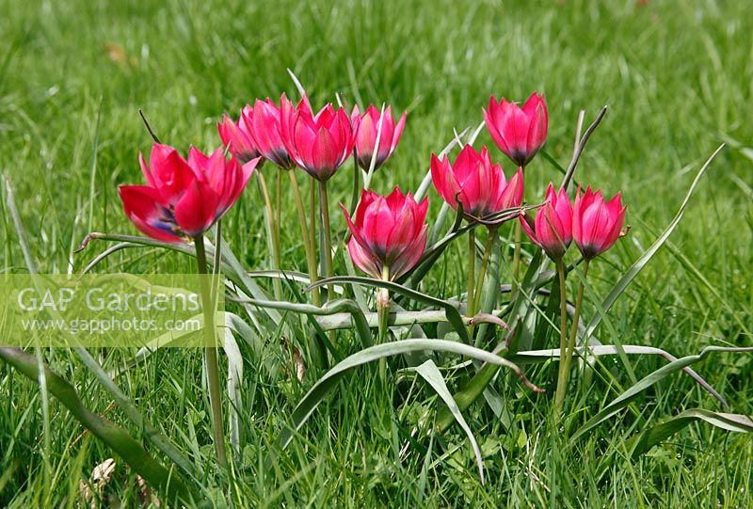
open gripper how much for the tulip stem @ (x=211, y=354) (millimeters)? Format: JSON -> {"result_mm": 6}
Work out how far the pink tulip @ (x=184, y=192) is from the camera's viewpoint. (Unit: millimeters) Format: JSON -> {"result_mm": 614}
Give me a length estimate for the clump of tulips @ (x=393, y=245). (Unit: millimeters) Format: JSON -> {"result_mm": 346}
